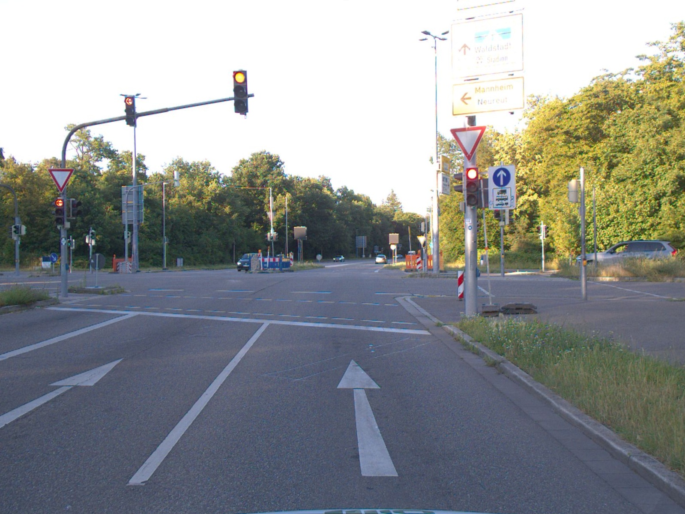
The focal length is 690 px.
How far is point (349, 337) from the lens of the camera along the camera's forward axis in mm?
11869

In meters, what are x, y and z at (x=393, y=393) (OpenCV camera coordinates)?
(0.55, 1.40, 7.46)

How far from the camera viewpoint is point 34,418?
623 centimetres

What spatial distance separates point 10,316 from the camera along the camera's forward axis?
15.9 metres

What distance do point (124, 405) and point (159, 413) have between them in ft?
1.64

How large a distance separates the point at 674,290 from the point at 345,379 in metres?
17.0

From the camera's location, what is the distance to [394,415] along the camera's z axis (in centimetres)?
649

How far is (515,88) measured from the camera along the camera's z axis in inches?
571

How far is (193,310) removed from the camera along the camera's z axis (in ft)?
56.2

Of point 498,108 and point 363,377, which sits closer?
point 363,377

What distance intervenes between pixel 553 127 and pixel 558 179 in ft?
14.5

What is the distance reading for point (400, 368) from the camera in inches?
356

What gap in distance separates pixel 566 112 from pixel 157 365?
61.7 meters

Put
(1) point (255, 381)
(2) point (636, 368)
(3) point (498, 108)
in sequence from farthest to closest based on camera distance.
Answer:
(3) point (498, 108) → (1) point (255, 381) → (2) point (636, 368)

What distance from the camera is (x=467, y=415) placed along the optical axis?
6.52 meters

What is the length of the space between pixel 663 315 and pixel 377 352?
271 inches

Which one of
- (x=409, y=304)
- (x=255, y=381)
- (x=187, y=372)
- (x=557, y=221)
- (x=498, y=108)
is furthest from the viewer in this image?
(x=557, y=221)

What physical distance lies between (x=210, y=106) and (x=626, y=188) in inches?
1663

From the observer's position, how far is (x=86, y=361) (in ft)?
30.7

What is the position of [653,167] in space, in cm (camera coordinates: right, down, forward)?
(2243, -613, 4986)

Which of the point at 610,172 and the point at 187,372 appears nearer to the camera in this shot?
the point at 187,372

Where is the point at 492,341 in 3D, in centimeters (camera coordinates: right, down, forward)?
(228, 123, 1055)

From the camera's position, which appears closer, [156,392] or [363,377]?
[156,392]
